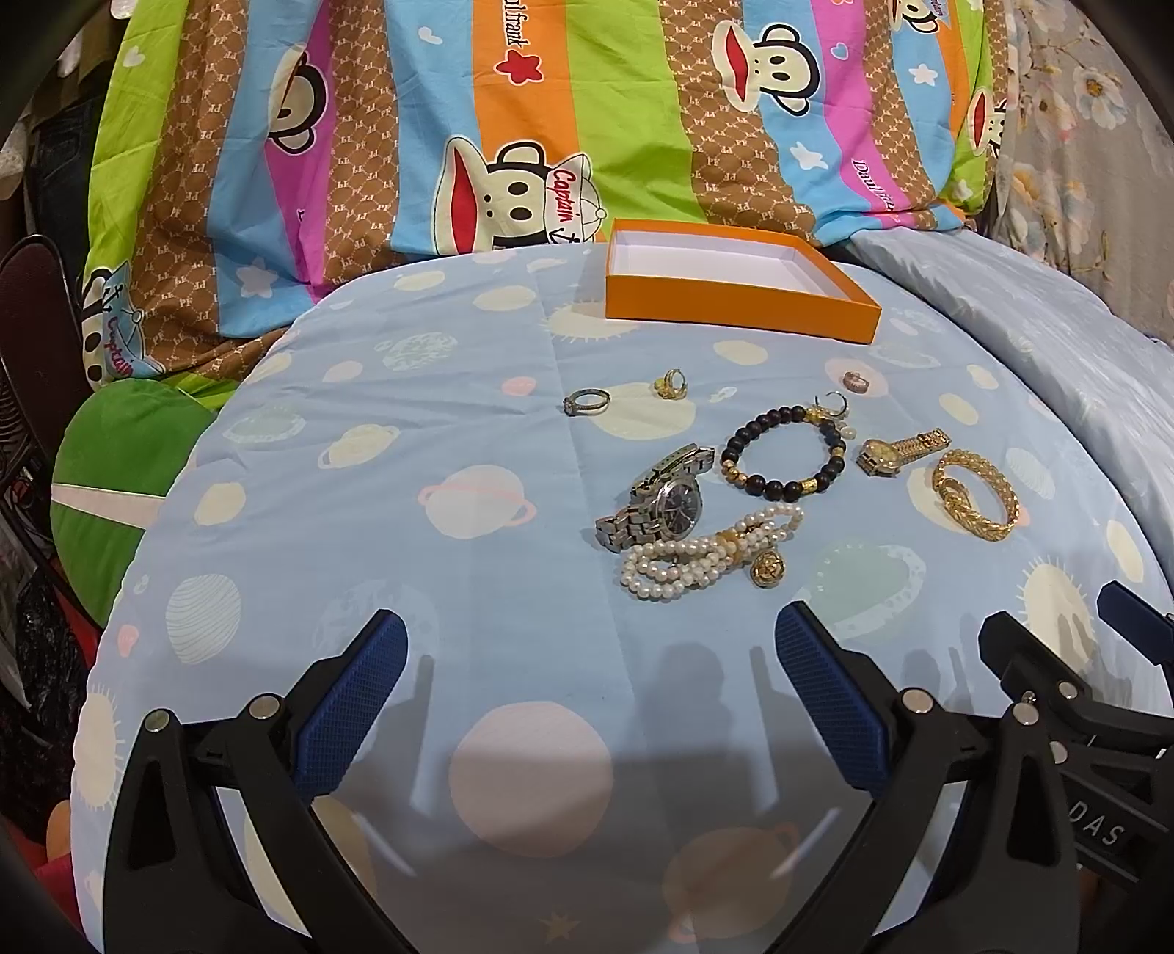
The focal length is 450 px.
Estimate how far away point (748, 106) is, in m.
0.48
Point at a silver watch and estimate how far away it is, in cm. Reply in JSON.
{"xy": [662, 508], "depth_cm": 15.9}
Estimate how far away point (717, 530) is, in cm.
16.9
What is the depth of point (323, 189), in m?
0.46
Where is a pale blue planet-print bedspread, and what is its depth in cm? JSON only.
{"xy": [585, 766], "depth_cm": 10.8}
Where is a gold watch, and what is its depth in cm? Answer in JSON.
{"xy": [882, 459], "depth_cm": 18.6}
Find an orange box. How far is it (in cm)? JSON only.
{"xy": [698, 293], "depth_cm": 27.6}
